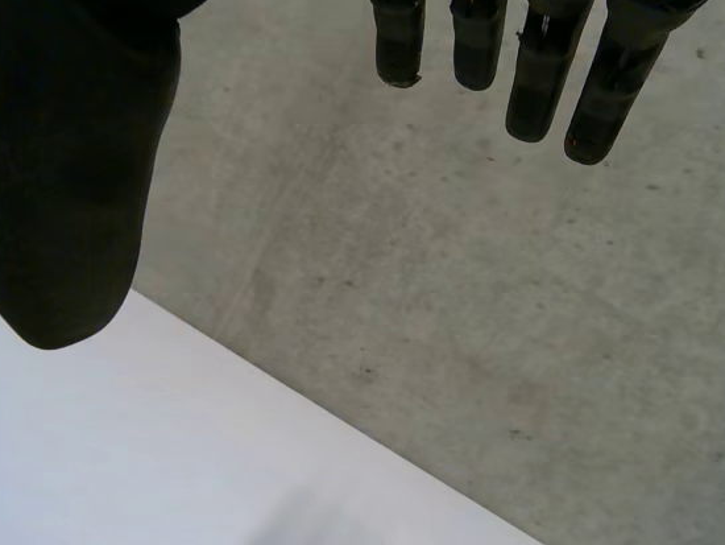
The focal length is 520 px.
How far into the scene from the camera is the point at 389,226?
666mm

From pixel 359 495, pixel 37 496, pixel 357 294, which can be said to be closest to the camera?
pixel 37 496

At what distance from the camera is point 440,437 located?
2.217 feet

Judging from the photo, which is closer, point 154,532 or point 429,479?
point 154,532

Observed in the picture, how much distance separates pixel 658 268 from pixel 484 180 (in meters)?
0.226

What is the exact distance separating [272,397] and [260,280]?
6.26 inches

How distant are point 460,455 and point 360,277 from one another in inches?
10.44

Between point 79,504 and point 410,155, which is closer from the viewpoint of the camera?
point 79,504

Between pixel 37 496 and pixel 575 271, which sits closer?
pixel 37 496

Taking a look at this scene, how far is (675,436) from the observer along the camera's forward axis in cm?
60.1

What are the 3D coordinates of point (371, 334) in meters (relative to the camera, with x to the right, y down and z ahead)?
(0.012, 0.081, 0.686)

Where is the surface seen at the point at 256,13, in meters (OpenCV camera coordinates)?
(-0.140, -0.341, 0.682)

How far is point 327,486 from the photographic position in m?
0.571

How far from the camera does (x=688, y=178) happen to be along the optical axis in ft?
1.879

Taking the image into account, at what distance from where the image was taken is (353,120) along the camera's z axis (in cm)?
66.4

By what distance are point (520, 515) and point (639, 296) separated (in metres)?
0.315

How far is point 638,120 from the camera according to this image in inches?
22.82

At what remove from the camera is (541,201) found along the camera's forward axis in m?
0.616

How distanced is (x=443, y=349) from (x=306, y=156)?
1.009 ft

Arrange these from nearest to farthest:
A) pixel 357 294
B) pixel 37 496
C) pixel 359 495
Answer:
pixel 37 496, pixel 359 495, pixel 357 294

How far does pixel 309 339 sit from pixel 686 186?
49.6 cm

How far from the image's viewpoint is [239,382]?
0.669 metres

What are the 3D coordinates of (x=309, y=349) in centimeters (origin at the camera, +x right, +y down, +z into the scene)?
(-7.2, 10.4, 71.0)
